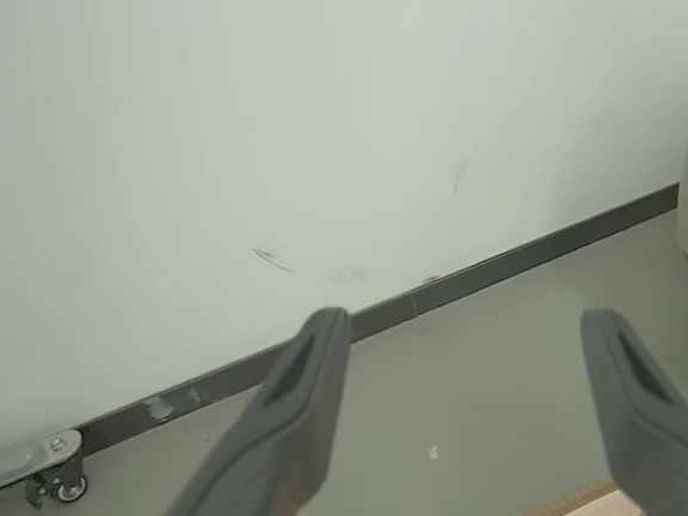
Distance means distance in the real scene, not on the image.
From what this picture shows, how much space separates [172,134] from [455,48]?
1.033 ft

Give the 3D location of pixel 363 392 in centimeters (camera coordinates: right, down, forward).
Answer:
(2.6, 16.8, 75.0)

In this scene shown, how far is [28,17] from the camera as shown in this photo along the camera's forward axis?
0.571 meters

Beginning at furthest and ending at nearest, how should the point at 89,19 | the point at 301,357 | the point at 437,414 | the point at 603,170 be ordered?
the point at 603,170 > the point at 437,414 > the point at 89,19 > the point at 301,357

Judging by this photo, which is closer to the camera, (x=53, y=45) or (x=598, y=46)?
(x=53, y=45)

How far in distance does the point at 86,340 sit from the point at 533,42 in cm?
61.8

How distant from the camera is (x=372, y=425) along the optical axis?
2.322 ft

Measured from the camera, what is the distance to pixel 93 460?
0.800 meters

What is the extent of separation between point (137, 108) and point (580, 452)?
1.849 ft

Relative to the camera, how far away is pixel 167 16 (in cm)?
59.1

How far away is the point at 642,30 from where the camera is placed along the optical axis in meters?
0.694

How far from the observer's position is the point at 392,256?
0.781 metres

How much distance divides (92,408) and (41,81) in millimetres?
389

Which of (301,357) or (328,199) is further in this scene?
(328,199)

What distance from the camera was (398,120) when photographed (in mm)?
690

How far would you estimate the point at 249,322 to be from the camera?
78.0 cm

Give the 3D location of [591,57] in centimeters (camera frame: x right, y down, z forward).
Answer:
(30.9, -25.6, 69.8)

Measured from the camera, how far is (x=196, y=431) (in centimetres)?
78.9

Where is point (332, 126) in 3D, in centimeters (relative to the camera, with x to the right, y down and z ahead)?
(-1.1, -14.6, 67.6)

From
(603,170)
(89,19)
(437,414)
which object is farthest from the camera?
(603,170)

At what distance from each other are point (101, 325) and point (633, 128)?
2.345 ft

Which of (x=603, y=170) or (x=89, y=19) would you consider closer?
(x=89, y=19)
